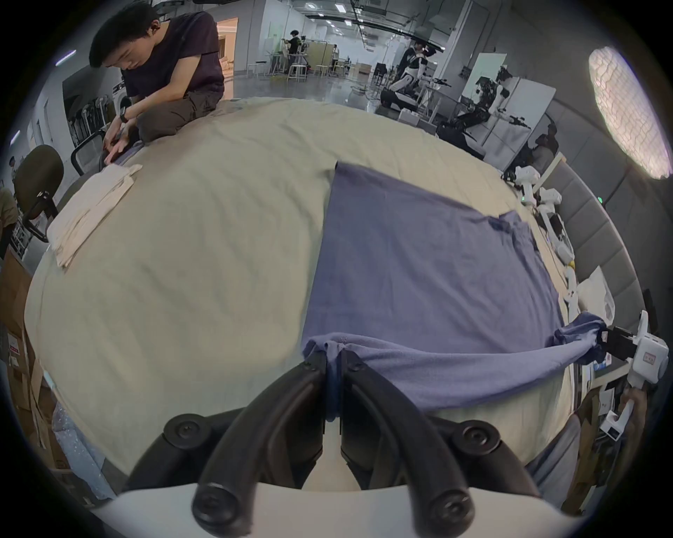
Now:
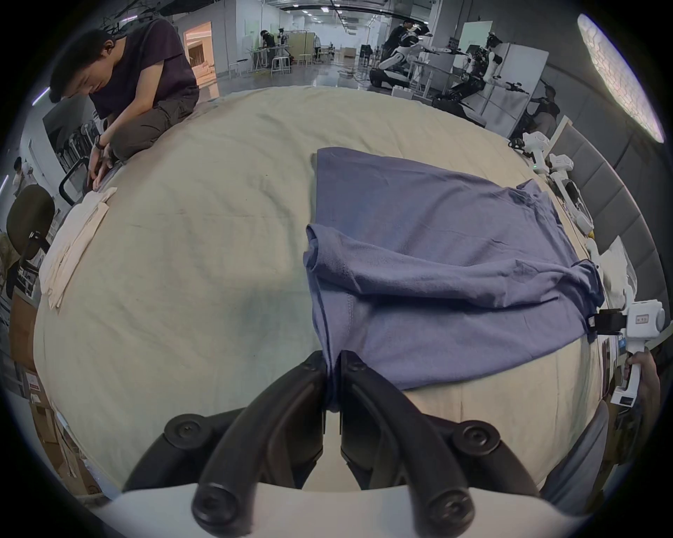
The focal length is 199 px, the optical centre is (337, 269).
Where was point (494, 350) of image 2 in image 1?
[463, 341]
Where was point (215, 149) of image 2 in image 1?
[241, 150]
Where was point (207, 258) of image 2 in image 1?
[237, 241]
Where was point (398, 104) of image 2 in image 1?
[403, 131]
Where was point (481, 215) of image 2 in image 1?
[461, 236]
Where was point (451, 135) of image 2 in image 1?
[447, 164]
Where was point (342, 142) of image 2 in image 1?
[352, 162]
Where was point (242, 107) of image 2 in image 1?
[264, 114]
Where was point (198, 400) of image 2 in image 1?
[218, 357]
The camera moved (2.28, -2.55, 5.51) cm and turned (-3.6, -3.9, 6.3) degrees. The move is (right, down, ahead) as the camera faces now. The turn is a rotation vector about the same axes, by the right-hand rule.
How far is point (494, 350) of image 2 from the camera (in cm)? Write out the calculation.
In image 1: (463, 341)
Lens distortion: too large to triangulate
Depth by eye ≈ 15.9 cm
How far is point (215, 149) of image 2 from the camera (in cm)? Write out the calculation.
In image 1: (241, 150)
Lens distortion: too large to triangulate
Depth by eye ≈ 28.5 cm
